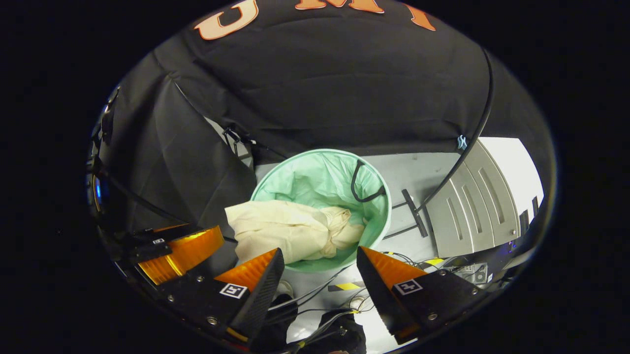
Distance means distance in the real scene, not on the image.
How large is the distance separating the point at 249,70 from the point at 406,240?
1.190 meters

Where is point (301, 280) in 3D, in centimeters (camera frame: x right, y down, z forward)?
(-7.1, 55.2, 62.0)

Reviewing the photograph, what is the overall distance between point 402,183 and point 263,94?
3.103 ft

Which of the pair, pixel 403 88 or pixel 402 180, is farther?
pixel 402 180

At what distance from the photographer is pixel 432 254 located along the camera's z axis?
1.874 ft

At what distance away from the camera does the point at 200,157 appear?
63.9cm

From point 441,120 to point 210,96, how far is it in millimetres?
1337

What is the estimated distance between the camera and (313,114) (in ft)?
2.443

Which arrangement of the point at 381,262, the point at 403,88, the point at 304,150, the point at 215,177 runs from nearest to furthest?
the point at 381,262, the point at 403,88, the point at 215,177, the point at 304,150

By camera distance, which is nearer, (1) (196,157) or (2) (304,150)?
(1) (196,157)

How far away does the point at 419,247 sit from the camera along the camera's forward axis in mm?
618

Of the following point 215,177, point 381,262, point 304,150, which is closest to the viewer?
point 381,262

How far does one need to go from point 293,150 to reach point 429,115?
0.904 meters

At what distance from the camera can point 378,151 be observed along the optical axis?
94.3cm

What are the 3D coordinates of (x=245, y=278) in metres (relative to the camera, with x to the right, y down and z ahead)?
(-0.051, 0.080, 0.084)

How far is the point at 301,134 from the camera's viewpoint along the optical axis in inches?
33.69

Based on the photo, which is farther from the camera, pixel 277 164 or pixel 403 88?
pixel 277 164

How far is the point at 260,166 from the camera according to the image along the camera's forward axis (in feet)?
3.387

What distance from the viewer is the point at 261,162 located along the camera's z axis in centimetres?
100.0

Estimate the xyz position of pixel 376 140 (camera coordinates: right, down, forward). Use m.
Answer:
(0.374, -0.281, 0.897)

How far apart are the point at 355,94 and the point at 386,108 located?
0.647 ft

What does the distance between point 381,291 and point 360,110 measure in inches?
33.00

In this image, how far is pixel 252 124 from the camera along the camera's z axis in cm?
75.6
